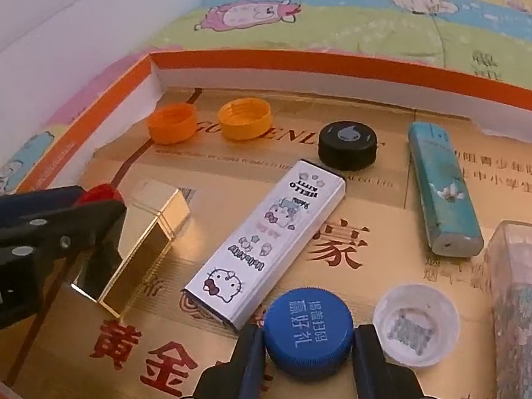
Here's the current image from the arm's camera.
the blue bottle cap at (309, 328) measured width:
2.8cm
